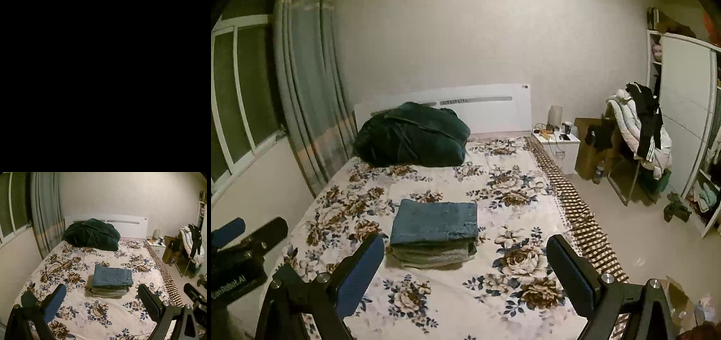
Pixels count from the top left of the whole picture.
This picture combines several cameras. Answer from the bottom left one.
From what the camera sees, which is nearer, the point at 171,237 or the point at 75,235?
the point at 75,235

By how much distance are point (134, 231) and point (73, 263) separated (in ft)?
4.64

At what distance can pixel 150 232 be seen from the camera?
6.058 ft

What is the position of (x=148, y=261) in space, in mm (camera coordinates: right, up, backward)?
(616, -74, -1138)

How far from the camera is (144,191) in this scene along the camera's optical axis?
1367 mm

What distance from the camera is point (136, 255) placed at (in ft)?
4.12

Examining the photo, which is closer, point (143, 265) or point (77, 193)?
point (143, 265)

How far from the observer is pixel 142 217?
1.66 metres

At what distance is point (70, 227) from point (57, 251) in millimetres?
600

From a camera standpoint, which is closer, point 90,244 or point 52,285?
point 52,285

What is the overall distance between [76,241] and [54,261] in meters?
0.48

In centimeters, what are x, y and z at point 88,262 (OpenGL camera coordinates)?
(-18.5, -8.1, -108.3)

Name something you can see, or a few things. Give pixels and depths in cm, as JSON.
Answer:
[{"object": "white headboard", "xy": [129, 222], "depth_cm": 173.4}, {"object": "floral bed cover", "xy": [71, 261], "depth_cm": 109.1}, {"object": "dark green bundled blanket", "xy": [91, 234], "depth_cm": 133.6}]

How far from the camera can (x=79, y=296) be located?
0.70 meters

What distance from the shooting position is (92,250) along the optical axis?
1317 mm

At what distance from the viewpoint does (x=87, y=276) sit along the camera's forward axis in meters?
0.90

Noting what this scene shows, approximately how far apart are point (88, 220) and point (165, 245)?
1677 millimetres

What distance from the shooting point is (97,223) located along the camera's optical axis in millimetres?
1465
